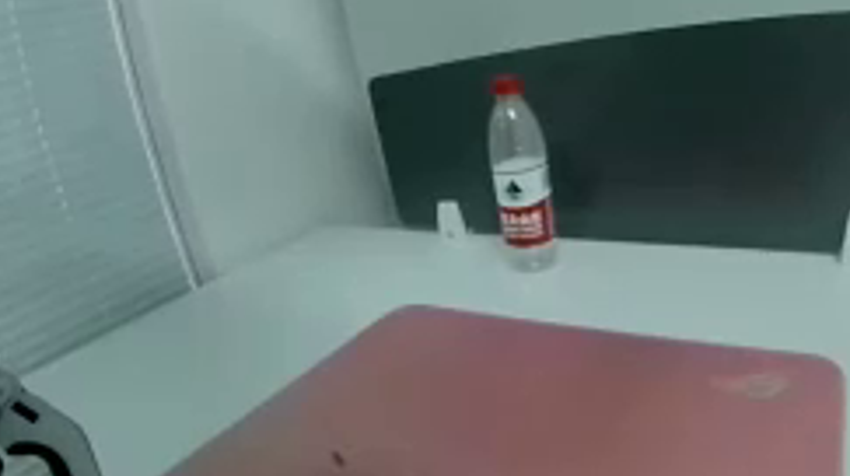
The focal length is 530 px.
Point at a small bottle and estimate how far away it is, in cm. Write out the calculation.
Position in the image: (519, 148)
Edge pixels: (509, 77), (532, 268)
Size in pixels = sqrt((532 - 509)^2 + (268 - 77)^2) = 192 px
Physical size ≈ 22.3 cm
Depth = focal length * physical size / size in pixels = 530 * 22.3 / 192 = 61.6 cm
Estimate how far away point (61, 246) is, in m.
0.68
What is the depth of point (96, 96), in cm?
71.0
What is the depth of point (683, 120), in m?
0.56
